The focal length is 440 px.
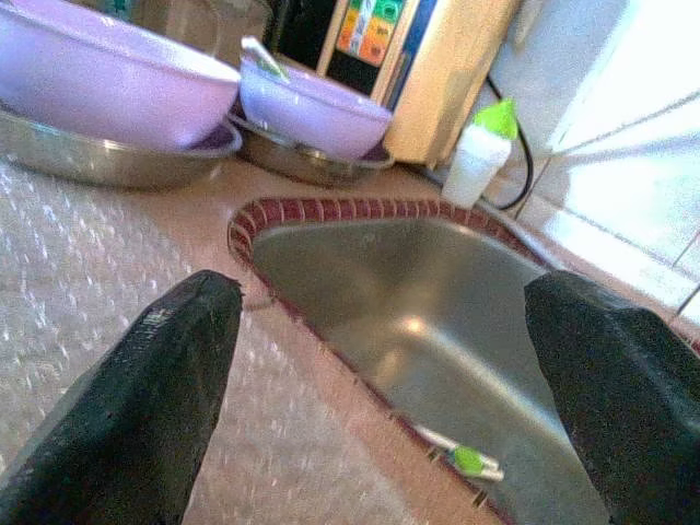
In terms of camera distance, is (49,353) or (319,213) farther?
(319,213)

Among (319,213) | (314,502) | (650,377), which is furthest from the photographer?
(319,213)

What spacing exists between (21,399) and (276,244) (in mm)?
191

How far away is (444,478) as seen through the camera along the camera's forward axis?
143mm

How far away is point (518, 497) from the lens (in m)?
0.363

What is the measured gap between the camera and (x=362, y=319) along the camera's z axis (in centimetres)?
44.8

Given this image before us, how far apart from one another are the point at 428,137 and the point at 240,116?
210mm

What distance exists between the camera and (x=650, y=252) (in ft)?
1.486

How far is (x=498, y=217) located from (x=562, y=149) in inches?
4.50

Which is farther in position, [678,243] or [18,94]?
[678,243]

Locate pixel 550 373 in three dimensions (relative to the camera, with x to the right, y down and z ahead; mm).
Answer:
(42, 24, 91)

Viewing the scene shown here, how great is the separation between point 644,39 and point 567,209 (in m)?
0.182

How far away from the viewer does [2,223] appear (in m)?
0.176

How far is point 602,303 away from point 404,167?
1.499 feet

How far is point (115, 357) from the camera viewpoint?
63 millimetres

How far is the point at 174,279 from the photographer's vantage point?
18.5 centimetres

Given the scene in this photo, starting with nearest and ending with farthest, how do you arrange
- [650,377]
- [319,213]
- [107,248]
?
[650,377]
[107,248]
[319,213]

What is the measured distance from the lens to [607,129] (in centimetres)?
46.7

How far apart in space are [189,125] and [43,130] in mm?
73

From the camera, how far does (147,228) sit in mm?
212

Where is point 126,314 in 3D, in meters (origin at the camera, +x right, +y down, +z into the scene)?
(-0.080, 0.020, 0.157)

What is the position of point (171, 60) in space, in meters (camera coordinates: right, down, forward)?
(-0.125, -0.139, 0.308)

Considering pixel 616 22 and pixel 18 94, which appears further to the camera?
pixel 616 22
